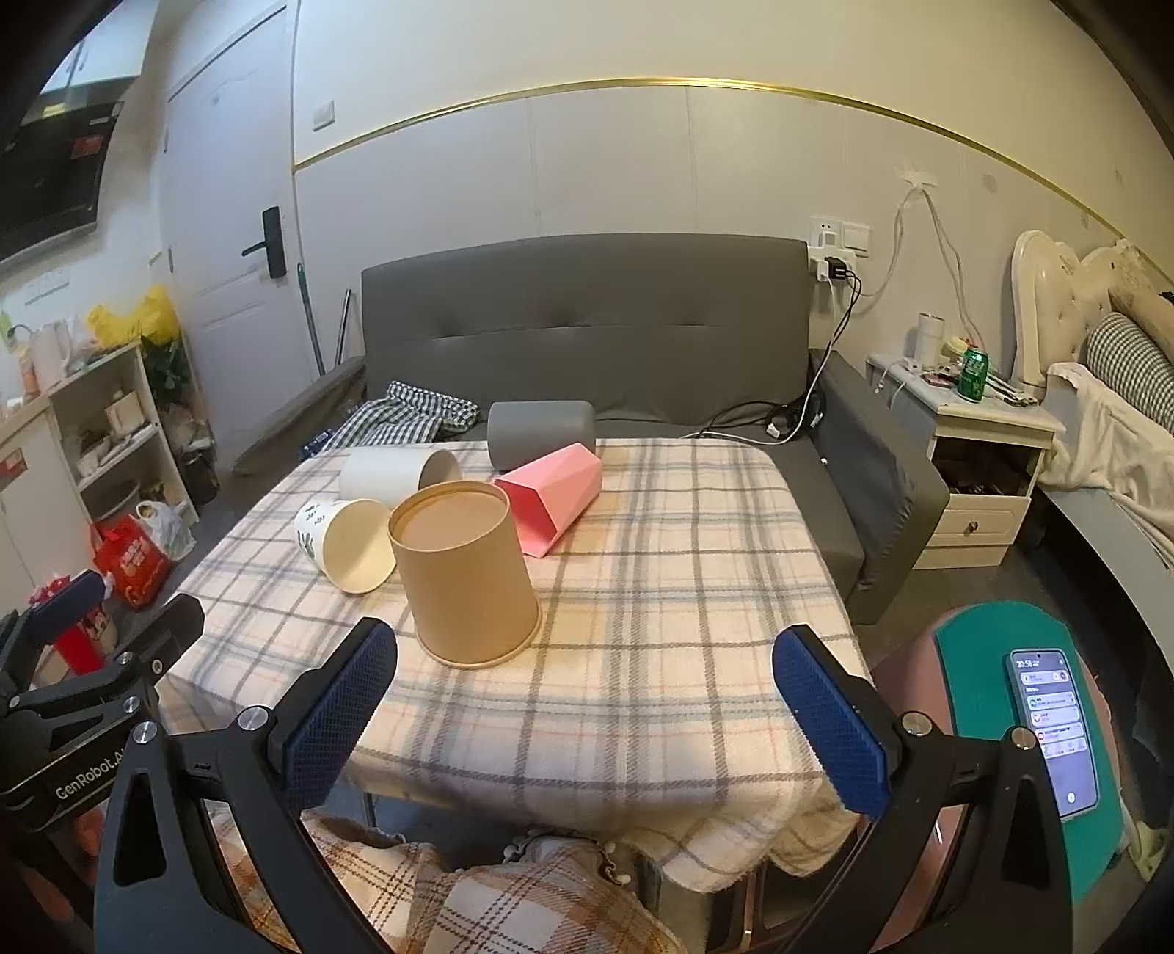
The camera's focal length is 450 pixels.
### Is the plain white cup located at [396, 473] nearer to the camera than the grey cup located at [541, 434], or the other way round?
The plain white cup.

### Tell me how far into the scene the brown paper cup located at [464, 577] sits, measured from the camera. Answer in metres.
0.228 metres.

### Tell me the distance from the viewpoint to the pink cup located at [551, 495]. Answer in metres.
0.326 metres.

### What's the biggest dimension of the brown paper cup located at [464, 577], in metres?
0.117 metres.

